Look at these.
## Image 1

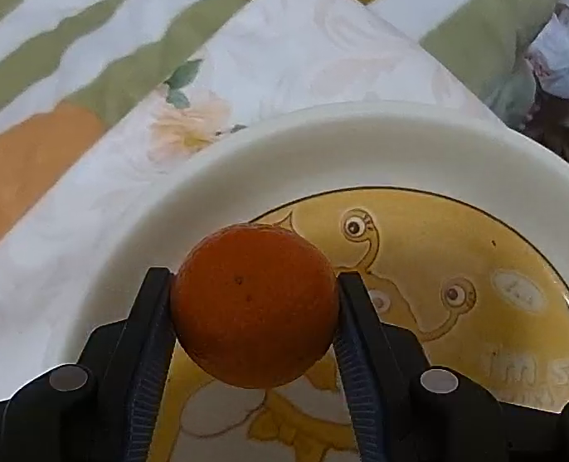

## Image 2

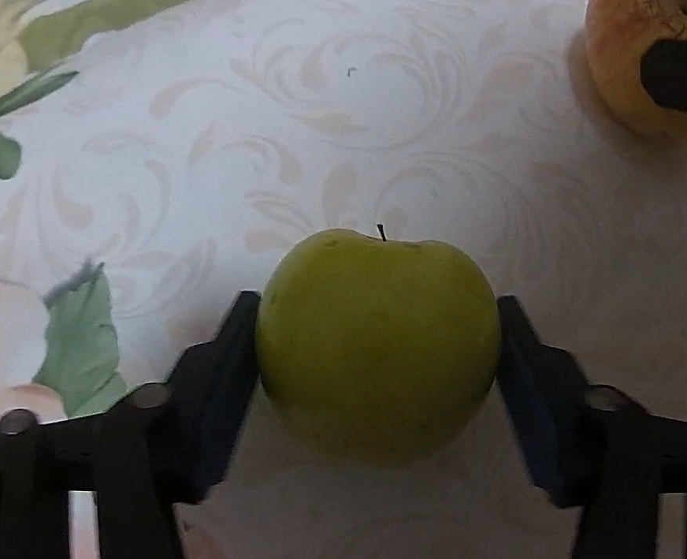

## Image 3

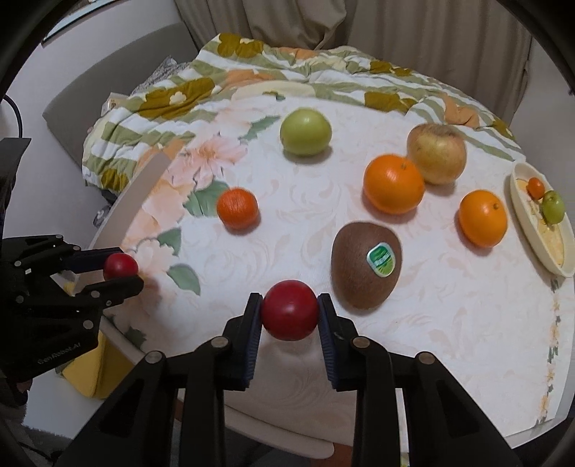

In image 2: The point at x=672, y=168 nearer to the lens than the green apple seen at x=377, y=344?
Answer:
no
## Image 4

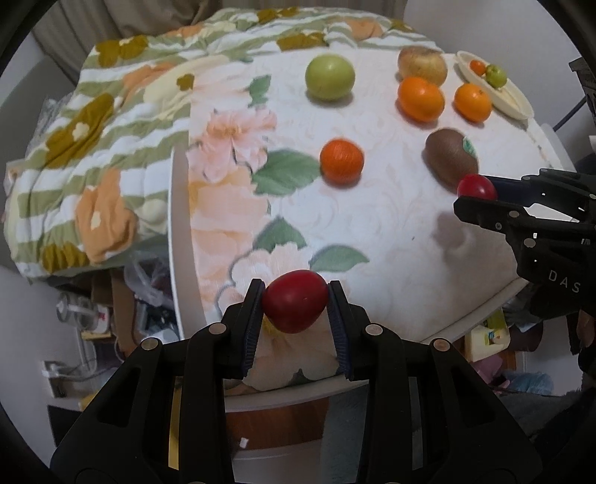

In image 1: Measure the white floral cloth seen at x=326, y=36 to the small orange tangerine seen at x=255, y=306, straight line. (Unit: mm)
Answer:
138
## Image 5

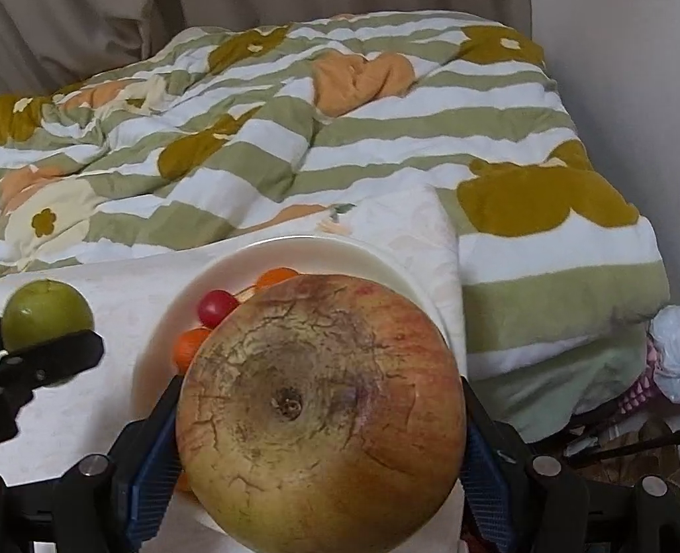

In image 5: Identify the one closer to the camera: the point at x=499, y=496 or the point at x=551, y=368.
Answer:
point at x=499, y=496
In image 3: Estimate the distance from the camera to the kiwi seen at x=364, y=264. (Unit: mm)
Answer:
132
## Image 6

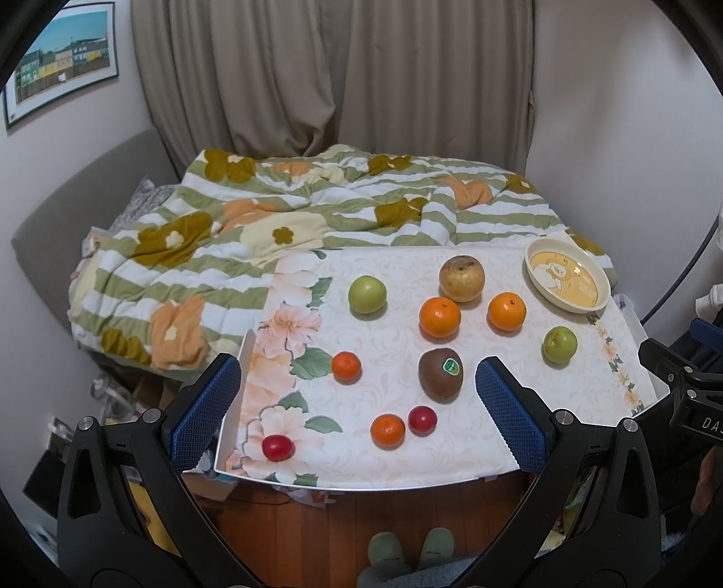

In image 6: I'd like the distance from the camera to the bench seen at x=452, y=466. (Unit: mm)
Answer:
239
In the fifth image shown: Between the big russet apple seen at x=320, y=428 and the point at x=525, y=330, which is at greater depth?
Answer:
point at x=525, y=330
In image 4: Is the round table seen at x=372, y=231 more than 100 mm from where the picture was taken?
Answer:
yes
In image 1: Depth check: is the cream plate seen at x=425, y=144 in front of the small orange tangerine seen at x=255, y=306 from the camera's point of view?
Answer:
no
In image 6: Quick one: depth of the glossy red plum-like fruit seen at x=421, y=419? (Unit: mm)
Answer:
267
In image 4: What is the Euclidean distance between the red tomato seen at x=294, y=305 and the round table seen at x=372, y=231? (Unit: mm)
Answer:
99
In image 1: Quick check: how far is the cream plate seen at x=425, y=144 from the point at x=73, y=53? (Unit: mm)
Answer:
350
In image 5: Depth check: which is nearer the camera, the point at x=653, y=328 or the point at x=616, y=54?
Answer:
point at x=653, y=328
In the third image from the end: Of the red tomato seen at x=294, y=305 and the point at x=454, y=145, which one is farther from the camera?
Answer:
point at x=454, y=145
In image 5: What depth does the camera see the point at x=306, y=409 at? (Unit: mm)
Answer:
76
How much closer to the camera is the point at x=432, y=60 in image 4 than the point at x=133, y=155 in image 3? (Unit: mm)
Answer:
404
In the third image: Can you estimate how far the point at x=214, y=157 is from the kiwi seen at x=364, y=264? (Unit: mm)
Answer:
216
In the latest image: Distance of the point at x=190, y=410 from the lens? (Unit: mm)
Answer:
70
